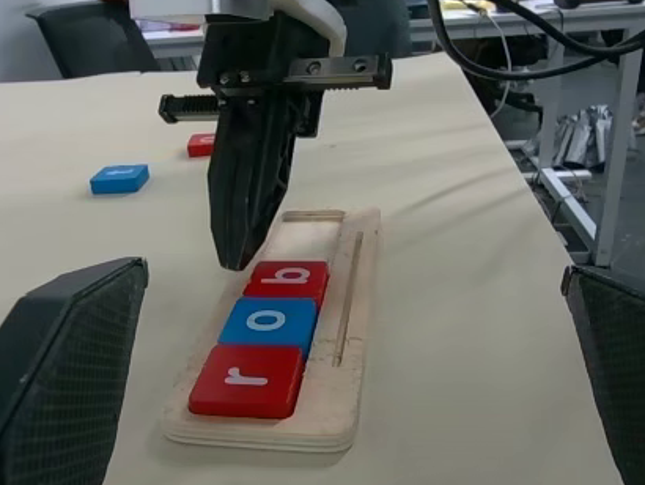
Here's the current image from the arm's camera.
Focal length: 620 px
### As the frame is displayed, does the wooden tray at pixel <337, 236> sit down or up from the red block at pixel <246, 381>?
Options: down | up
up

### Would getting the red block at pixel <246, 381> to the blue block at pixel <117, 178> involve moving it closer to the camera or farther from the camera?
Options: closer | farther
farther

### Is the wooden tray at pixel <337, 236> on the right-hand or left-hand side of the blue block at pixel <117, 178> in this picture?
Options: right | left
right

